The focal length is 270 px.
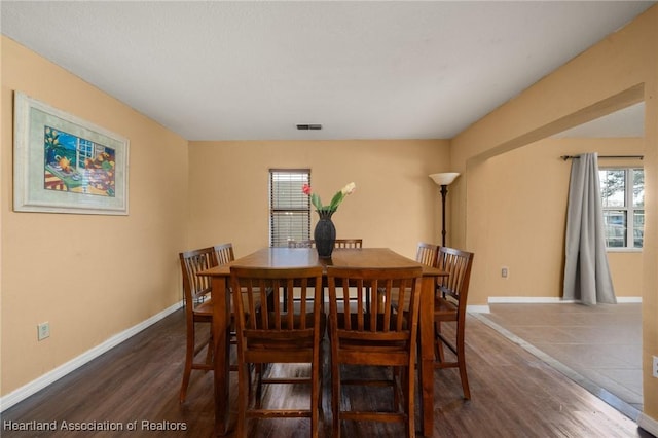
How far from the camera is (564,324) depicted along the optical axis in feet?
10.3

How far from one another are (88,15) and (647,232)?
3.44 meters

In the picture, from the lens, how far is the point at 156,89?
246 centimetres

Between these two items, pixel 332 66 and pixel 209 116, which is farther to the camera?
pixel 209 116

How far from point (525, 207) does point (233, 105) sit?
416 cm

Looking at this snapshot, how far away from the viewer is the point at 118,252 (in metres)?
2.71

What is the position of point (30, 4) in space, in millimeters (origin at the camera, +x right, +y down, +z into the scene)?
(-1637, -1175, 1481)

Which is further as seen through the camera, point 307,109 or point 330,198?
point 330,198

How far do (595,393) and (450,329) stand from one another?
1247mm

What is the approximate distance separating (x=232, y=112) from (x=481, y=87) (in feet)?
8.17

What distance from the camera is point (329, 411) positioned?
5.60ft

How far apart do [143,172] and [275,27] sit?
93.4 inches

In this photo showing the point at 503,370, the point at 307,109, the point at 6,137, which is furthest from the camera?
the point at 307,109

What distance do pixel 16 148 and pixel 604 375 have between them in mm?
4545

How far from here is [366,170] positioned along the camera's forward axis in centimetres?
403

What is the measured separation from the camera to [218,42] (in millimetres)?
1777

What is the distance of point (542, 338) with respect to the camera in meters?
2.79

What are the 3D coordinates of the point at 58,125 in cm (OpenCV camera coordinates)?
(-207, -71, 206)

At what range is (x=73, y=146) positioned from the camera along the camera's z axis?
7.19 ft

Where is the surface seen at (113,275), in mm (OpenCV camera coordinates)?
(-2104, 547, 2641)

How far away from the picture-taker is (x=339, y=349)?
4.71 feet

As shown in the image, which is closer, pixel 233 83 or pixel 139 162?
pixel 233 83

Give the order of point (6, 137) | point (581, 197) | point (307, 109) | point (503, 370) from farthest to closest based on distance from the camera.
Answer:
point (581, 197), point (307, 109), point (503, 370), point (6, 137)
